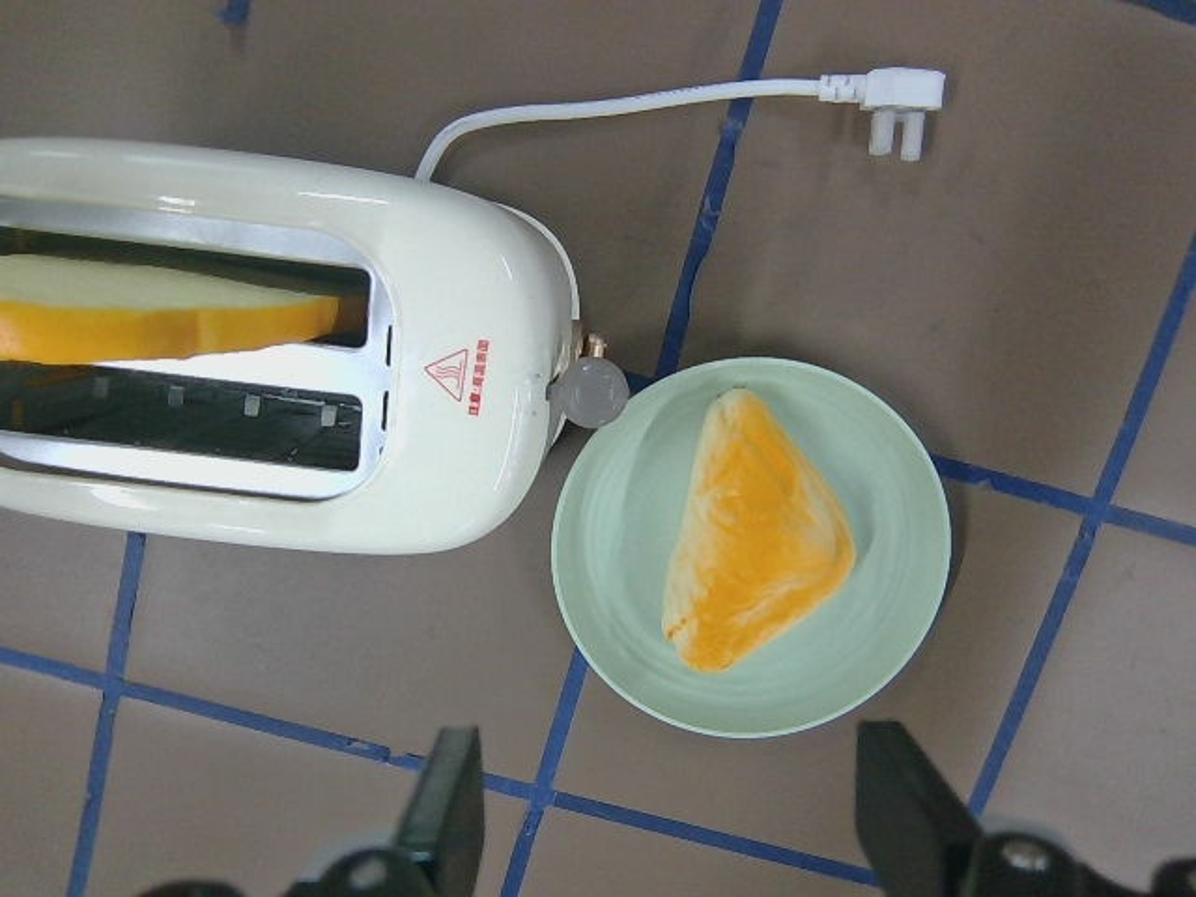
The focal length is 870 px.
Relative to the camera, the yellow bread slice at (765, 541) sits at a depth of 41 cm.
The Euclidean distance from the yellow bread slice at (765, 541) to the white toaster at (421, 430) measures 19 cm.
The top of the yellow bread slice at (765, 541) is 5 cm above the work surface.
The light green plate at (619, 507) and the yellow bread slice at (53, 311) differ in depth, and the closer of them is the yellow bread slice.
